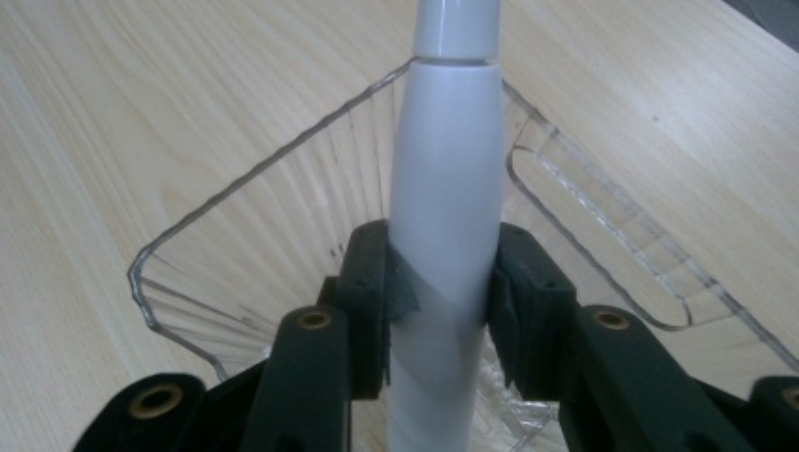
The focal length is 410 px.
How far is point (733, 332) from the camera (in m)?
0.19
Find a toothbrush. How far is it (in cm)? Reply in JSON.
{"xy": [451, 130], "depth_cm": 7.7}
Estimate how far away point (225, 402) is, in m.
0.06
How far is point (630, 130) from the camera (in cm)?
23.2
